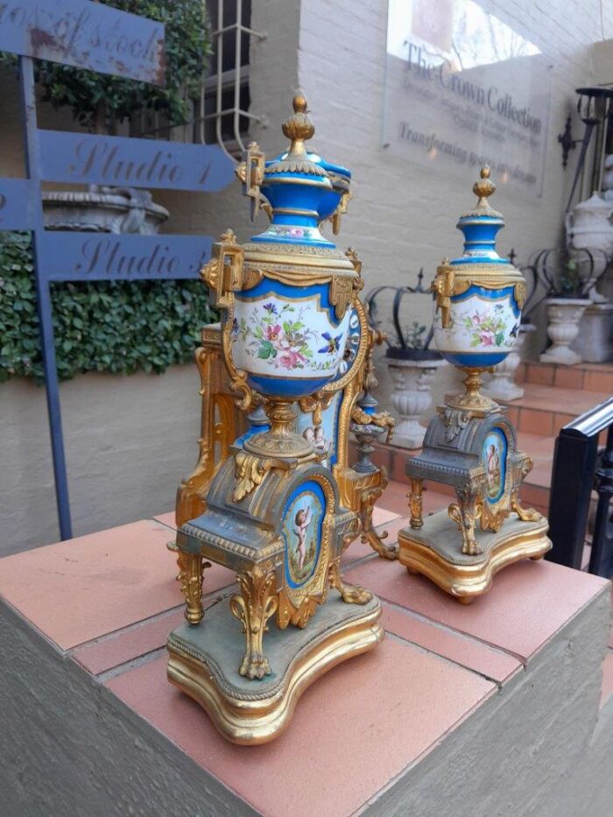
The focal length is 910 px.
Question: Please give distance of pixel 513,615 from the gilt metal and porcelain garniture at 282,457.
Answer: That's roughly 10.7 inches.

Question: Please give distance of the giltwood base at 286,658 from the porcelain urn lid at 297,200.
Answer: That's roughly 11.2 inches.

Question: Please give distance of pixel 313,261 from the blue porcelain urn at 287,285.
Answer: That's roughly 0.8 inches.

